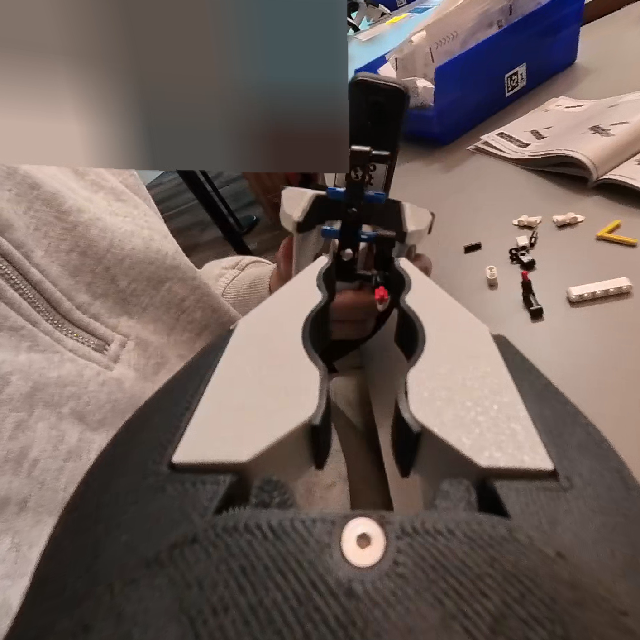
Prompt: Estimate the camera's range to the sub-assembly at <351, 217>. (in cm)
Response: 13.8

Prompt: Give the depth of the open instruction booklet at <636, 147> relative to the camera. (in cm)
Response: 29.0

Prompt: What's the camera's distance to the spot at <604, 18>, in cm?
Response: 54.9

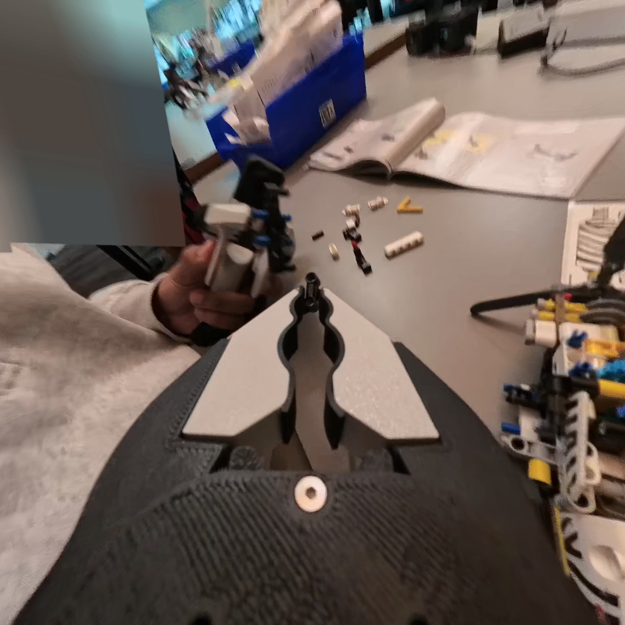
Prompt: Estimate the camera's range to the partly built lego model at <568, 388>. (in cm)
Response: 10.7

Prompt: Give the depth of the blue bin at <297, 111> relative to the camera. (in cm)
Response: 45.3

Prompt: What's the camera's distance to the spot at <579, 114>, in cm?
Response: 28.5

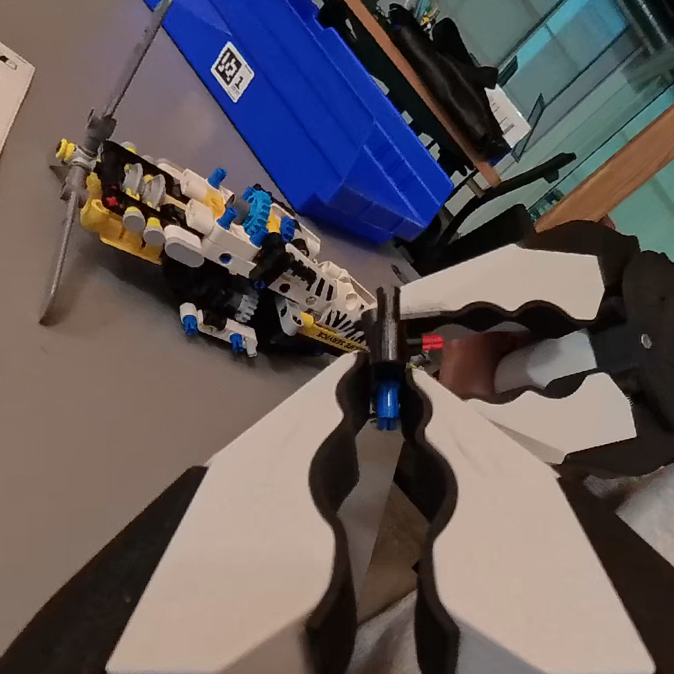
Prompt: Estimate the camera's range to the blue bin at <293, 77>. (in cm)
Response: 49.8

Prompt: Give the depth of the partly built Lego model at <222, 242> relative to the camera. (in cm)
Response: 25.2

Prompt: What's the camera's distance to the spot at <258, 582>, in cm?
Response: 7.2

